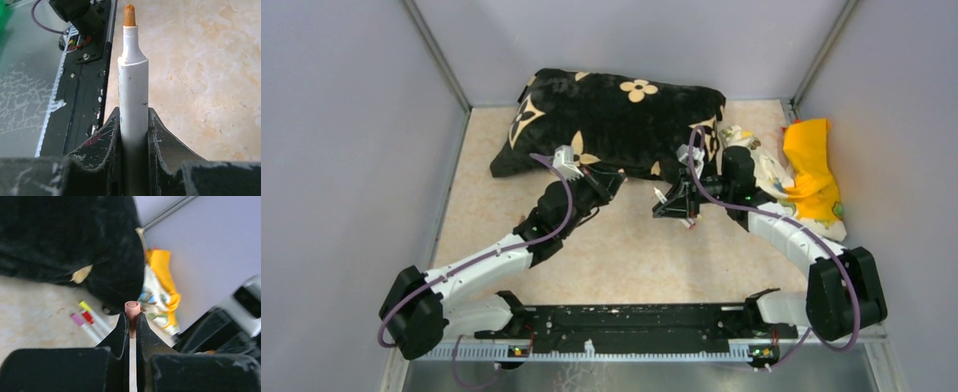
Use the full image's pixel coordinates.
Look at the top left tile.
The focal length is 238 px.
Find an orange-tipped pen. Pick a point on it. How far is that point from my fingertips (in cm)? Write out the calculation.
Where the fingertips would meet: pixel (136, 114), depth ~ 14.9 cm
Orange-tipped pen: pixel (132, 74), depth ~ 9.4 cm
Forward = object depth - fingertip depth = 9.4 - 14.9 = -5.5 cm
Right of the fingertips ~ 0.0 cm
Down from the fingertips ~ -2.3 cm
Straight-line distance = sqrt(forward**2 + right**2 + down**2) = sqrt((-5.5)**2 + 0.0**2 + (-2.3)**2) = 6.0 cm
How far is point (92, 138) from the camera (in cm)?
9.5
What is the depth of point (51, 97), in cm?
49.5
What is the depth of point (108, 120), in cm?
11.8
